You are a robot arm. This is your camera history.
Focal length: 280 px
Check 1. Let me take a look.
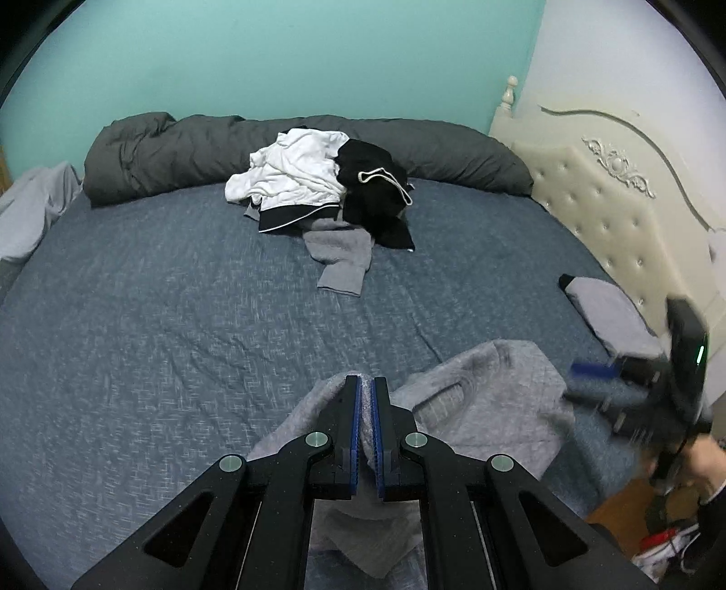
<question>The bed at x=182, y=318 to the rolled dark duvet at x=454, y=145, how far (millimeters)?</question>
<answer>1082 millimetres.</answer>
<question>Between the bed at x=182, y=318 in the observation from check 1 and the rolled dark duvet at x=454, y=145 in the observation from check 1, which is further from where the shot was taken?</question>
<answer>The rolled dark duvet.</answer>
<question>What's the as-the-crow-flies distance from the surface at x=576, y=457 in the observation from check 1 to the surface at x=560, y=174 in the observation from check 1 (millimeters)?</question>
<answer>1119 millimetres.</answer>
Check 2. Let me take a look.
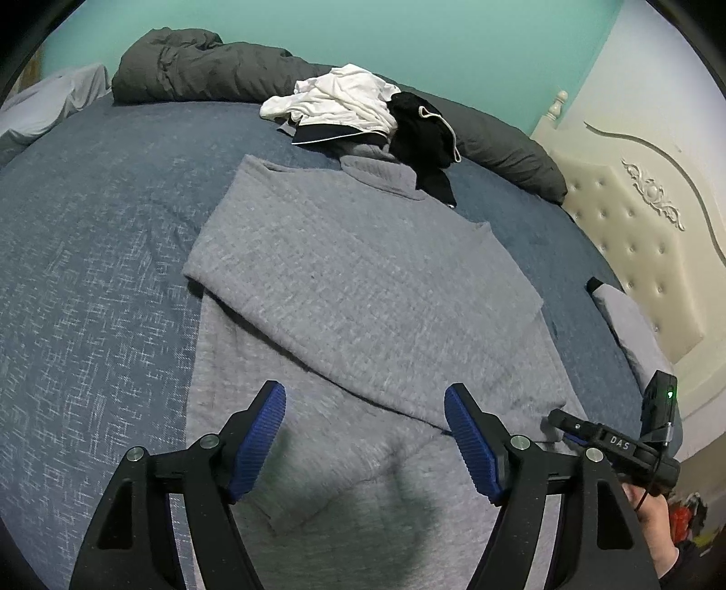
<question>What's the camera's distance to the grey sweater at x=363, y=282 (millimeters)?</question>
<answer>295 millimetres.</answer>
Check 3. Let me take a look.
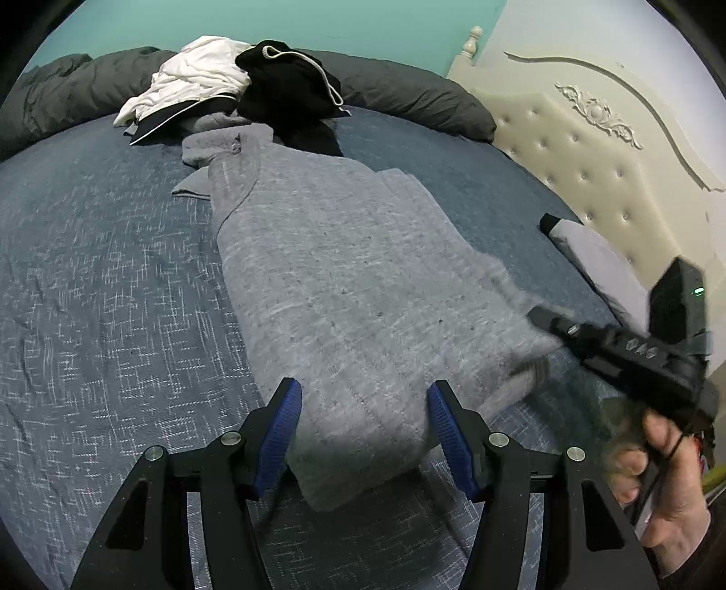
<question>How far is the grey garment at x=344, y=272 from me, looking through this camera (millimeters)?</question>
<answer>185 millimetres.</answer>
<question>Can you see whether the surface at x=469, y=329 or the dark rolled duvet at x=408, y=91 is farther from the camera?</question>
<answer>The dark rolled duvet at x=408, y=91.</answer>
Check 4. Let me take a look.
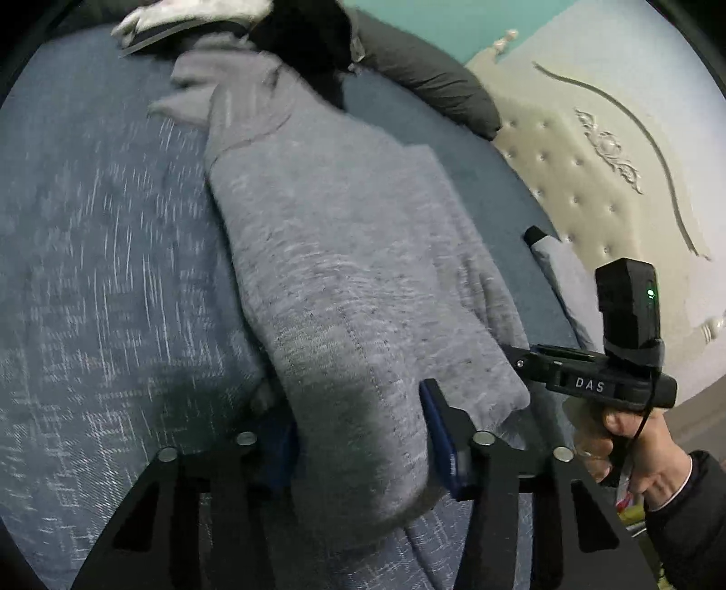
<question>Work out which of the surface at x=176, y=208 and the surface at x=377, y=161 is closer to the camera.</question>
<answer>The surface at x=176, y=208.</answer>
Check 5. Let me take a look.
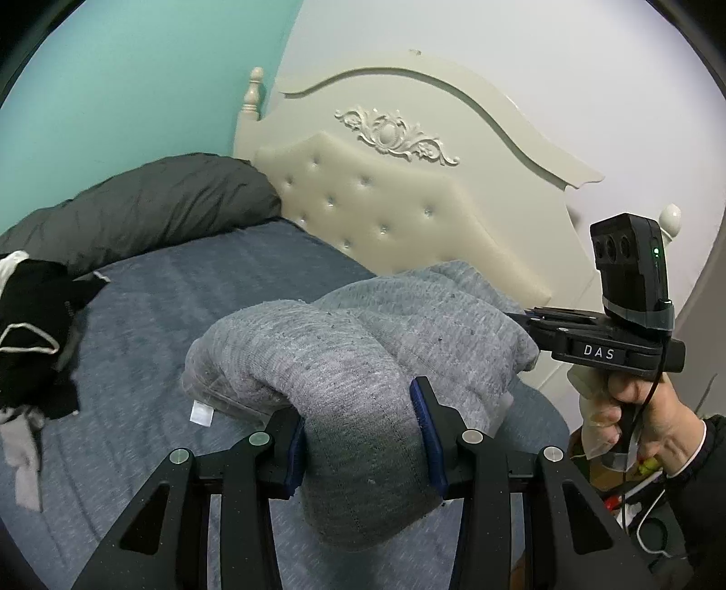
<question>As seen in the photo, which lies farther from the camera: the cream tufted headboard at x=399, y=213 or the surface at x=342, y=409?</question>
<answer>The cream tufted headboard at x=399, y=213.</answer>
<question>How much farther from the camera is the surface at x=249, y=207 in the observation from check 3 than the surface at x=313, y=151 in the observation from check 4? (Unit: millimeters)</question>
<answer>37 millimetres.</answer>
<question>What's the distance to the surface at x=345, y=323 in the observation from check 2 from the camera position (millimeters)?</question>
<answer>255 millimetres.</answer>
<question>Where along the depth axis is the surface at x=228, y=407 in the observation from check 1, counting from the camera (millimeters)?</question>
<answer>333 millimetres.</answer>
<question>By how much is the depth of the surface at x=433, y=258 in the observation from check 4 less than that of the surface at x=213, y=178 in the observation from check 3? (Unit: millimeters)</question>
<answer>49 millimetres.</answer>
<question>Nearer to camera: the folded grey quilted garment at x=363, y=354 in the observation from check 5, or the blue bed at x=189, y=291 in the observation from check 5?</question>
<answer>The folded grey quilted garment.</answer>
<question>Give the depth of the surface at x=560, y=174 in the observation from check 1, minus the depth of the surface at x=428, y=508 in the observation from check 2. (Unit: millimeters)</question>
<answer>709 millimetres.</answer>
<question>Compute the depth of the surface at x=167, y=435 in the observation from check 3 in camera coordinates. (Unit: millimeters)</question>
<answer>114 millimetres.</answer>
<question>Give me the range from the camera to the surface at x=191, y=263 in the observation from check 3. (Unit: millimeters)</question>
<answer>190 millimetres.</answer>
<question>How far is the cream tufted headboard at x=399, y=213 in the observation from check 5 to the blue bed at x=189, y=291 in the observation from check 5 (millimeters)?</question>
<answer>557 millimetres.</answer>
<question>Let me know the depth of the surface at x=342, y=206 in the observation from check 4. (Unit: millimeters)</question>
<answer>153 millimetres.</answer>
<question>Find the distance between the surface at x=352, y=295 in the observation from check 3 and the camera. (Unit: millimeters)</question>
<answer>171 millimetres.</answer>
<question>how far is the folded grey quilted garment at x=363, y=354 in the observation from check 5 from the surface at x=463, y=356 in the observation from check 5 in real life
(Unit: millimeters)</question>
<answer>74 millimetres.</answer>
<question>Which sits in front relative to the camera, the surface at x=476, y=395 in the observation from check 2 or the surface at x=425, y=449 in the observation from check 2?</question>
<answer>The surface at x=425, y=449 in the observation from check 2.</answer>
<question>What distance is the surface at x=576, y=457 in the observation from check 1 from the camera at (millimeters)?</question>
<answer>336 millimetres.</answer>
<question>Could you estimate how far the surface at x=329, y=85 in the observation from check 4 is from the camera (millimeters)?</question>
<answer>314 millimetres.</answer>
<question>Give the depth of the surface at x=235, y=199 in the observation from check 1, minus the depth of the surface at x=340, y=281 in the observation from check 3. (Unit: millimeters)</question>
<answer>481 millimetres.</answer>
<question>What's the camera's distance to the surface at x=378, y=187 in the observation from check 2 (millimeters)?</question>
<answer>429 millimetres.</answer>
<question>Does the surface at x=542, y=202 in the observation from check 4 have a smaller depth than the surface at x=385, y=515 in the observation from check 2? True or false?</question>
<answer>False.</answer>
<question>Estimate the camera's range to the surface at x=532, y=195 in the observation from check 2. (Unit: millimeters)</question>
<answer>926 millimetres.</answer>
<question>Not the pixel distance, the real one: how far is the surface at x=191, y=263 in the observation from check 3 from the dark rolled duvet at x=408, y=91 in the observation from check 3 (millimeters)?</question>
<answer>857 millimetres.</answer>
